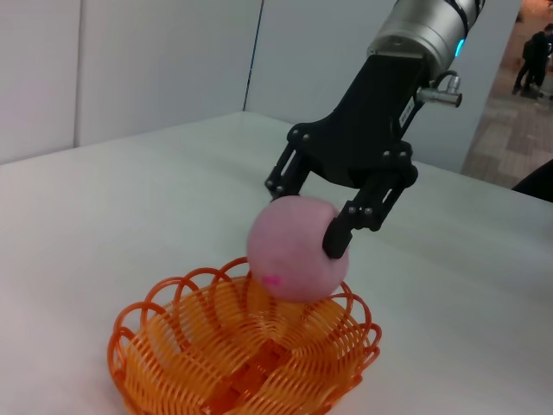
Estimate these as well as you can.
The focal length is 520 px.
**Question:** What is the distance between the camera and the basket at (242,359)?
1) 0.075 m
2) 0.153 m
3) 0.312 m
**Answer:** 3) 0.312 m

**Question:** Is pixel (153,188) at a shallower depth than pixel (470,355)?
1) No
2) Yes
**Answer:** 1) No

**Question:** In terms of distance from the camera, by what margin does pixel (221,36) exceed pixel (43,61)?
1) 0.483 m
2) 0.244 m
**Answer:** 2) 0.244 m

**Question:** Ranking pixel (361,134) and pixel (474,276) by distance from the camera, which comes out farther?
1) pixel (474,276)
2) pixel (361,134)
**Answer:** 1) pixel (474,276)

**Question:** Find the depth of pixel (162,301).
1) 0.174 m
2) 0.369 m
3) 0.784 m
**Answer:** 2) 0.369 m

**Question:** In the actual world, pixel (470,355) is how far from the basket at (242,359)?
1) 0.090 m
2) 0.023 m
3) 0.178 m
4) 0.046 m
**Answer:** 3) 0.178 m

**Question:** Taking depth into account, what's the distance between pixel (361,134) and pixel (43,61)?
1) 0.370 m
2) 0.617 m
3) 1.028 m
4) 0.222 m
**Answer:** 1) 0.370 m

